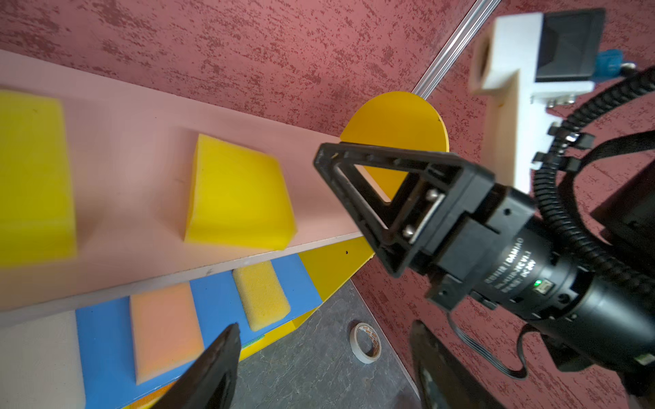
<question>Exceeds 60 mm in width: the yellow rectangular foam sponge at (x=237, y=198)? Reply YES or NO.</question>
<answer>YES</answer>
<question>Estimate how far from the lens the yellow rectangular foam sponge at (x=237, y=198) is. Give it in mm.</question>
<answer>About 163 mm from the camera.</answer>
